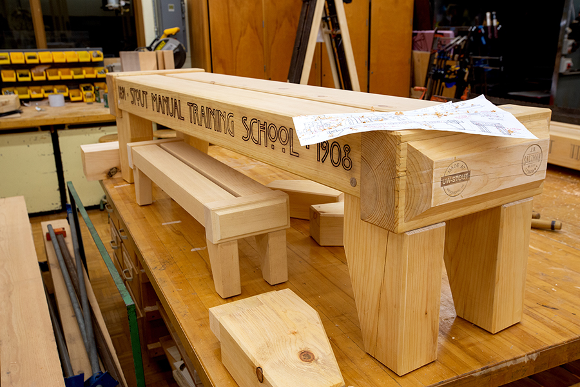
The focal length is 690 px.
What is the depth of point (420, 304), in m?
1.347
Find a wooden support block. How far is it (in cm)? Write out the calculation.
Position in the image: (396, 289)
Opposite edges: (357, 197), (414, 369)
Span in pixels = √((414 - 357)² + (369 - 197)²) = 181 px
Actual span ≈ 35.6 cm
Distance = focal length · actual span / span in pixels = 690 · 35.6 / 181 = 135.7 cm
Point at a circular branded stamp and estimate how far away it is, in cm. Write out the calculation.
Position in the image: (455, 178)
Opposite edges: (448, 195), (463, 162)
Span in pixels = √((463 - 448)² + (195 - 162)²) = 36 px
Actual span ≈ 6.7 cm
Distance = focal length · actual span / span in pixels = 690 · 6.7 / 36 = 128.4 cm
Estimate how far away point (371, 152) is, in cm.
126.1
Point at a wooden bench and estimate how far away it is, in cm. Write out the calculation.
Position in the image: (218, 207)
Opposite edges: (136, 142), (287, 270)
Span in pixels = √((287 - 136)² + (270 - 142)²) = 198 px
Actual span ≈ 50.4 cm
Distance = focal length · actual span / span in pixels = 690 · 50.4 / 198 = 175.6 cm
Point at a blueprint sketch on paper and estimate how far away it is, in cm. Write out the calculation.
Position in the image: (414, 120)
Opposite edges: (294, 126), (534, 135)
Span in pixels = √((534 - 294)² + (135 - 126)²) = 240 px
Actual span ≈ 45.3 cm
Distance = focal length · actual span / span in pixels = 690 · 45.3 / 240 = 130.2 cm
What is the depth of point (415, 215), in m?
1.251
